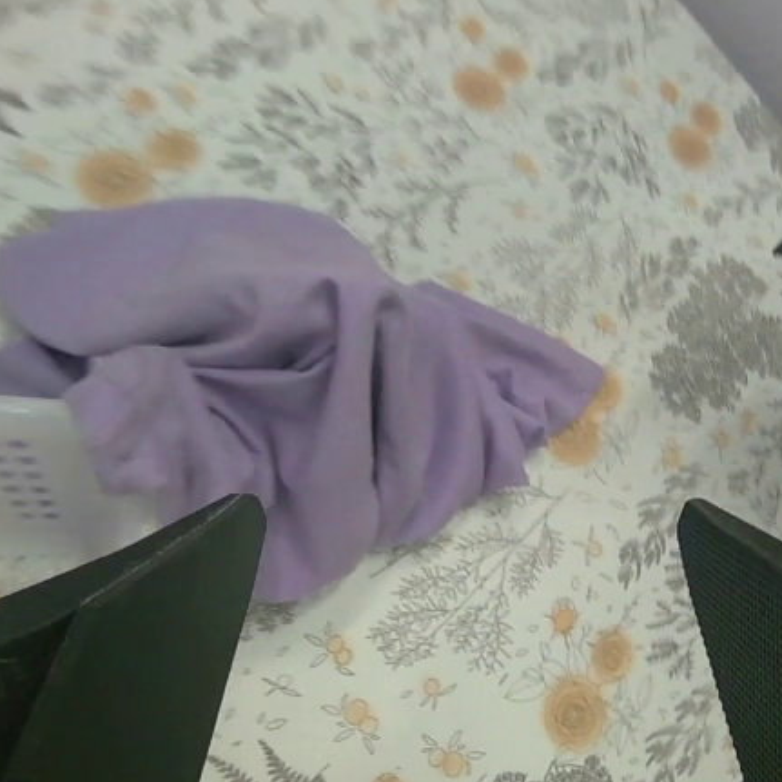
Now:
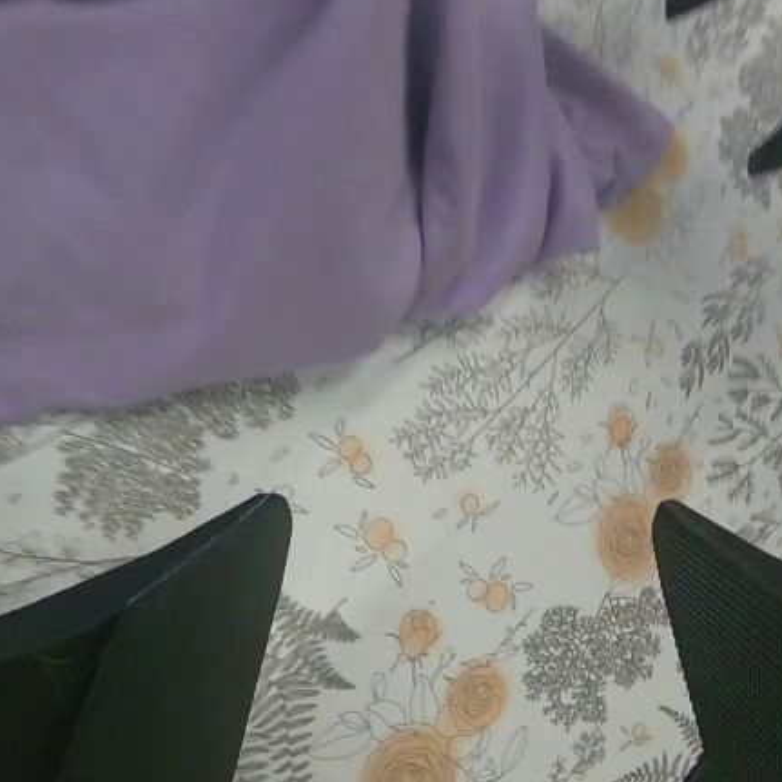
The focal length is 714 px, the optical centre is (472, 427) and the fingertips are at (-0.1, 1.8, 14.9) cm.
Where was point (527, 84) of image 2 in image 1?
[458, 369]
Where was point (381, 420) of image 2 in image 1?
[360, 621]
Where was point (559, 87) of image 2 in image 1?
[501, 357]
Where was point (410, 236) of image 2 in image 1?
[366, 497]
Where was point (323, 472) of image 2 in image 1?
[314, 664]
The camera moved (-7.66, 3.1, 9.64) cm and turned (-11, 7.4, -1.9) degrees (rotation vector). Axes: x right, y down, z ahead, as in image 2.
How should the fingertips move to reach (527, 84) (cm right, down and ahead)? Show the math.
Match in image 1: (458, 369)
Lens distortion: small
With the camera's turn undone = (458, 369) rotated by (11, -7.4, 1.9) degrees = (367, 223)
Shift in x = 367 − 527 = -160 px
Pixels from centre = 367 − 472 = -105 px
Depth = (focal length × move right − pixels from centre × move ahead) ÷ shift = (714 × (-7.66) − (-105) × 9.64) ÷ (-160) = (-5469.24 − (-1012.2)) ÷ (-160) = -4457.04 ÷ (-160) = 27.9 cm
Right of the camera = (x − centre x) × depth ÷ focal length = (527 − 472) × 27.9 ÷ 714 = 2.1 cm
Down from the camera = (y − centre y) × depth ÷ focal length = (84 − 427) × 27.9 ÷ 714 = -13.4 cm
Offset = (right, down, depth) − fingertips = (2.1, -13.4, 27.9) − (-0.1, 1.8, 14.9) = (2.2, -15.2, 13.0) cm
Between the fingers? no
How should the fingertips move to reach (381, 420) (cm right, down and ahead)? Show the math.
Match in image 1: (360, 621)
Lens distortion: small
With the camera's turn undone = (360, 621) rotated by (11, -7.4, 1.9) degrees = (264, 477)
Shift in x = 264 − 381 = -117 px
Pixels from centre = 264 − 472 = -208 px
Depth = (focal length × move right − pixels from centre × move ahead) ÷ shift = (714 × (-7.66) − (-208) × 9.64) ÷ (-117) = (-5469.24 − (-2005.12)) ÷ (-117) = -3464.12 ÷ (-117) = 29.6 cm
Right of the camera = (x − centre x) × depth ÷ focal length = (381 − 472) × 29.6 ÷ 714 = -3.8 cm
Down from the camera = (y − centre y) × depth ÷ focal length = (420 − 427) × 29.6 ÷ 714 = -0.3 cm
Offset = (right, down, depth) − fingertips = (-3.8, -0.3, 29.6) − (-0.1, 1.8, 14.9) = (-3.7, -2.1, 14.7) cm
Between the fingers? no
